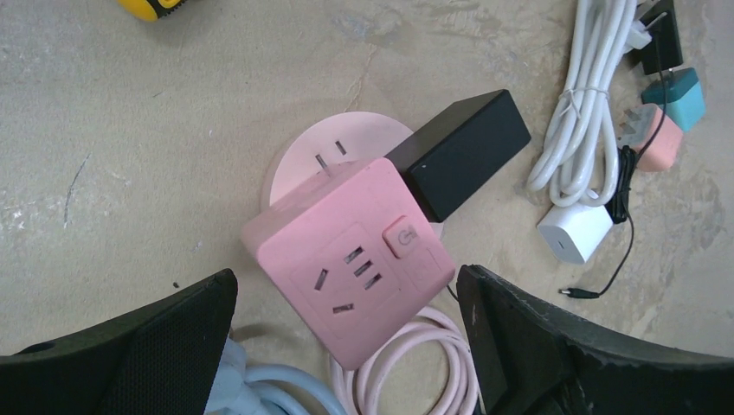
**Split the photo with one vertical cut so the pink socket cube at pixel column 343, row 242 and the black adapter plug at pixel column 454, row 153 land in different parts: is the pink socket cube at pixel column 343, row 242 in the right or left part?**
left

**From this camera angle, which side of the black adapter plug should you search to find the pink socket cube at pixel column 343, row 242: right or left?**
left

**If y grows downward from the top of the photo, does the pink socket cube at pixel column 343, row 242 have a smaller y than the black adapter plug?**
no

